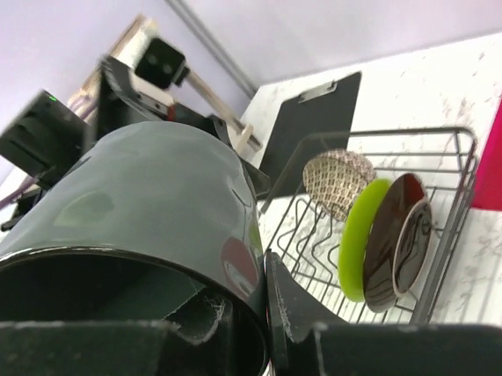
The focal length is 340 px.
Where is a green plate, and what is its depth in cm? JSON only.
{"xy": [364, 208], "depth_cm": 35.7}
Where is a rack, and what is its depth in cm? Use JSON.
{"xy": [298, 230], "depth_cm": 60.3}
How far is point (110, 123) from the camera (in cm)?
25.8
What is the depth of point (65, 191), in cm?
9.9
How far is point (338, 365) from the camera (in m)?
0.034
